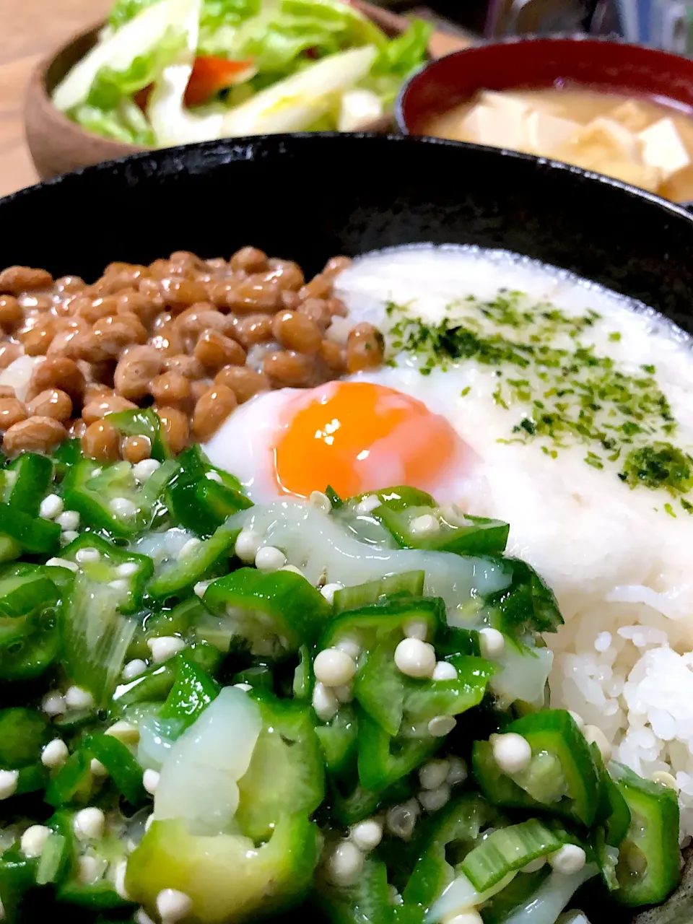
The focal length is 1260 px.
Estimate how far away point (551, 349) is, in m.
0.34
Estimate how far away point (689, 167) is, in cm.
40.6
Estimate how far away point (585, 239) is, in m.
0.35
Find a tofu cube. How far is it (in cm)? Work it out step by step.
Position in the image: (497, 127)
Opposite edges: (463, 119), (525, 135)
Span in the image = sqrt((525 - 463)^2 + (135 - 119)^2) = 64 px
True span ≈ 2.1 cm
Distance from the camera = focal length * true span / span in the image = 1260 * 2.1 / 64 = 41.3 cm
